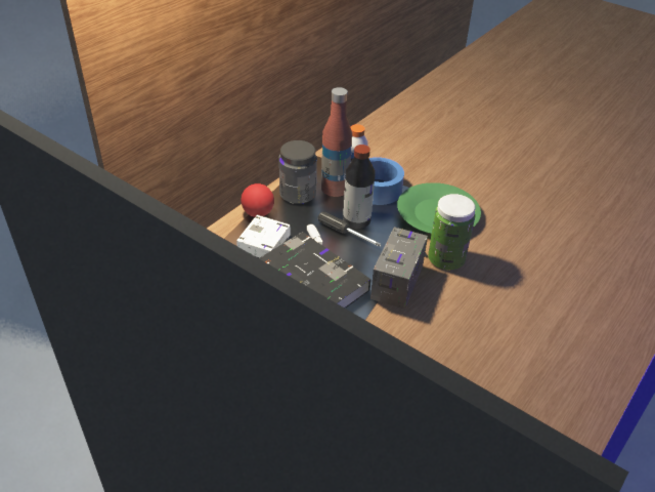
Question: Looking at this photo, what's the depth of pixel [430, 182]?
Answer: Estimated at 4.8 feet.

Question: What's the z-distance of the box at [398, 268] from the camera?
Answer: I'd say 3.9 feet.

Question: the depth at the jar at [298, 171]?
Answer: 4.5 feet.

Question: Who's closer to the camera, pixel [272, 30] or pixel [420, 268]?
Answer: It's pixel [420, 268].

Question: how far the ball at [257, 200] from the box at [398, 268]
Answer: roughly 1.1 feet

Question: Determine whether the bottle at [336, 146] is positioned at a distance of less than 3 feet from the camera.
Answer: nope

Question: Of the two, pixel [613, 19] and the ball at [257, 200], which one is farther back?
Answer: Pixel [613, 19] sits farther back.

Question: 6.7 feet: is pixel [394, 295] farther than that from the camera?
Answer: nope

